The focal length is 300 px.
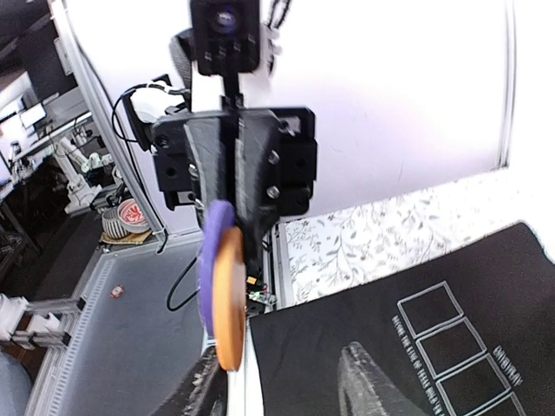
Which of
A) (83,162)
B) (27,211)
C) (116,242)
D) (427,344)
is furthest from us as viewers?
(27,211)

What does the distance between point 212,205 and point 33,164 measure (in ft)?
13.137

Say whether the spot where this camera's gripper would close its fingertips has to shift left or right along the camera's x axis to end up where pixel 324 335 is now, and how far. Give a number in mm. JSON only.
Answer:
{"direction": "right", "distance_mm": 73}

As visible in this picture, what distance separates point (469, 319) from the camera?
0.390m

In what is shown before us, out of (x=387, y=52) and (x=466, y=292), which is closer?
(x=466, y=292)

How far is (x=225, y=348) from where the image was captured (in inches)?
3.30

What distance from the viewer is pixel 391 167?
0.726 meters

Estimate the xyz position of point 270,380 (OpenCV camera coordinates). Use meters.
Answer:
(-0.013, 0.270, 0.406)

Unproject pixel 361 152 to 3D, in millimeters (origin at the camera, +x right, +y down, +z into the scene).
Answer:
(201, -131, 700)

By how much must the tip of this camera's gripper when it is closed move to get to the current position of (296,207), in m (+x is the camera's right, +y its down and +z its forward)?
(0.009, -0.052, 0.093)

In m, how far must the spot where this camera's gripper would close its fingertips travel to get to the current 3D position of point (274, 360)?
0.391

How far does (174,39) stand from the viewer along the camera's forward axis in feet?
0.636

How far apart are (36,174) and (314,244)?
3.808m

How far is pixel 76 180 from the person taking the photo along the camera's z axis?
1081 mm

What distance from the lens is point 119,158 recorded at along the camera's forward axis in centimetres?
64.0

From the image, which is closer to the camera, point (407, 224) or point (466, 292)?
point (466, 292)

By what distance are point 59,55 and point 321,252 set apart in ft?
2.772

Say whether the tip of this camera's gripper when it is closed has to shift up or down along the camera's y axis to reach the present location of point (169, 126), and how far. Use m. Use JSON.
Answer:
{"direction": "up", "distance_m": 0.096}

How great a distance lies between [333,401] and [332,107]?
575 mm

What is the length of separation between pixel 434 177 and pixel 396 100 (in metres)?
0.261

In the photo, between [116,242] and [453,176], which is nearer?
[453,176]

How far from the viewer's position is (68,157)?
103.0 centimetres

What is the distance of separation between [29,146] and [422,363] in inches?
44.43

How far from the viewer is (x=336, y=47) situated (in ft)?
1.813

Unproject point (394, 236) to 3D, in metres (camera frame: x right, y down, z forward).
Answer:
(0.243, 0.063, 0.593)

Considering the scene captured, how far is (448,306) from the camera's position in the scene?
42.3 cm

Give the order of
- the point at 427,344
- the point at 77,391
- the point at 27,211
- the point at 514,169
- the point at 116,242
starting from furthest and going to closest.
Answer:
the point at 27,211
the point at 116,242
the point at 514,169
the point at 77,391
the point at 427,344
